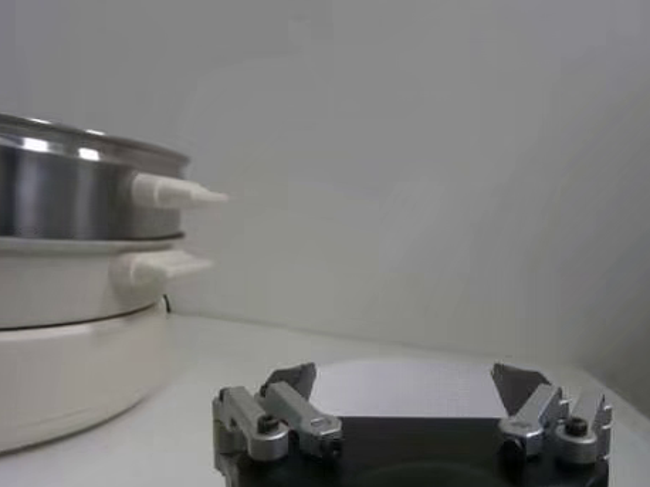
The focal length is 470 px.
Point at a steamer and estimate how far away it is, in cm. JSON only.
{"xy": [40, 304], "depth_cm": 31.0}
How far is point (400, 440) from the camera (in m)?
0.15
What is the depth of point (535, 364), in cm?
73.1
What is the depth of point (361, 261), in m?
0.72
